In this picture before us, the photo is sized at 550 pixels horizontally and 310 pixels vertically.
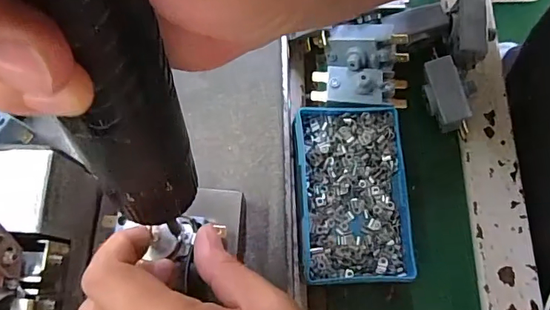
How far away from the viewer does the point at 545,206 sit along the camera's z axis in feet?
1.04

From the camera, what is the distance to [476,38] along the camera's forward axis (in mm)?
326

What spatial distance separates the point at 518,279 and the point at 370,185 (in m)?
0.11

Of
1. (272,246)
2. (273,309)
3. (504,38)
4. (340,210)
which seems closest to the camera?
(273,309)

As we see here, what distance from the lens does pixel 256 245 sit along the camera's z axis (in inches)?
11.11

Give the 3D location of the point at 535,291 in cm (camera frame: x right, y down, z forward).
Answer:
(17.0, 8.9, 30.1)

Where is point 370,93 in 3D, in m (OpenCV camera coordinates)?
(0.066, -0.043, 0.319)

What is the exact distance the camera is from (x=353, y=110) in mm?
314

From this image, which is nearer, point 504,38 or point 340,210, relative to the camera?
point 340,210

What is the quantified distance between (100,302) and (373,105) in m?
0.21

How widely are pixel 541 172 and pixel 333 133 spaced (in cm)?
15.0

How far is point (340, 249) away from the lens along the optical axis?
30.2cm

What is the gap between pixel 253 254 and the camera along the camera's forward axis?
28.1 centimetres

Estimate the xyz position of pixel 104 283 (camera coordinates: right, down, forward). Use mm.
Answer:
(-65, 49, 176)

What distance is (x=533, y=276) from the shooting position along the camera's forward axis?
11.95 inches

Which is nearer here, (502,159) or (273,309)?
(273,309)

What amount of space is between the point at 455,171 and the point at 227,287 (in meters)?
0.21

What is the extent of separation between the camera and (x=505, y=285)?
0.30 metres

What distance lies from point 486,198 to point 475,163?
25 mm

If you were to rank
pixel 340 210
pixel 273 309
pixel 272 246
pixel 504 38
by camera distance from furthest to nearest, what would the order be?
pixel 504 38 > pixel 340 210 > pixel 272 246 > pixel 273 309

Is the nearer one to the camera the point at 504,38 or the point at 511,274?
the point at 511,274

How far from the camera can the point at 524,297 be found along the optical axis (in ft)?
0.98

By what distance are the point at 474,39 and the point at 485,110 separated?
0.05 meters
